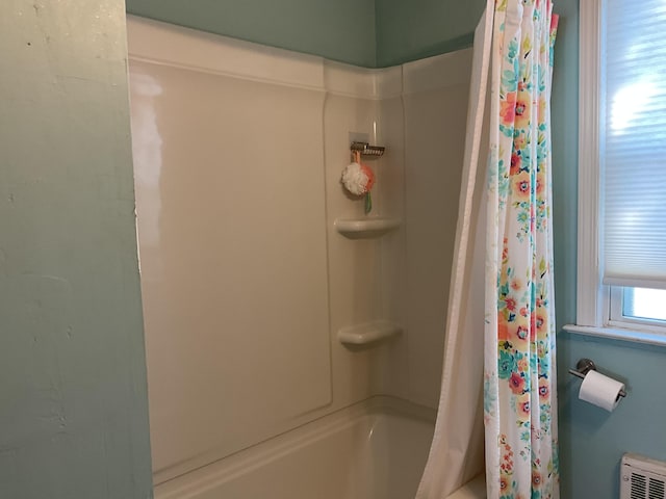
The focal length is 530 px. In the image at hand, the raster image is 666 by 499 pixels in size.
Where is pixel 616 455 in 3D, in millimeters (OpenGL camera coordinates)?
(866, -631, -1632)

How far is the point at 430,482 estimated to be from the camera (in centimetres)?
157

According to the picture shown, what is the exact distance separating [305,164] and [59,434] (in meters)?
1.44

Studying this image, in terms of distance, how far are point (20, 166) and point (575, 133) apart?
1.52 metres

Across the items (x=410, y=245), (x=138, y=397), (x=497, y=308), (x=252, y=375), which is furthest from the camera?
(x=410, y=245)

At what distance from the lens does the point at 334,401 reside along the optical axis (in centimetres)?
220

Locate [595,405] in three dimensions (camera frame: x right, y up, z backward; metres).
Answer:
(0.81, -0.48, -1.65)

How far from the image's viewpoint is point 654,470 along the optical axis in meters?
1.51

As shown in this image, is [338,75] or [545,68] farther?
[338,75]

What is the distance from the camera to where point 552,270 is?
158 cm

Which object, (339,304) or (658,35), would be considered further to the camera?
(339,304)

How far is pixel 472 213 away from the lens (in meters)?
1.50

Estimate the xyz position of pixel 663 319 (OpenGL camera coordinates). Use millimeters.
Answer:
(979, -208, -1583)

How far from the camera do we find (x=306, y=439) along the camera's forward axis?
6.77 feet

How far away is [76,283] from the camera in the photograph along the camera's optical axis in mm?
741

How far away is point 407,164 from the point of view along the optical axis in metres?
2.22

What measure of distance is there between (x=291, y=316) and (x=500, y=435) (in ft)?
2.81

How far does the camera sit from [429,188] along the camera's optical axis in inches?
85.0

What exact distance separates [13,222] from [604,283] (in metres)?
1.57

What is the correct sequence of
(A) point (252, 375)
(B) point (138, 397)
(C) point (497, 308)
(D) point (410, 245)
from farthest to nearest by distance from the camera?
(D) point (410, 245)
(A) point (252, 375)
(C) point (497, 308)
(B) point (138, 397)

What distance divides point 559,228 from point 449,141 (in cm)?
58

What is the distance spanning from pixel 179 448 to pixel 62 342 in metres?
1.11

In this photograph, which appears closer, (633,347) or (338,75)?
(633,347)
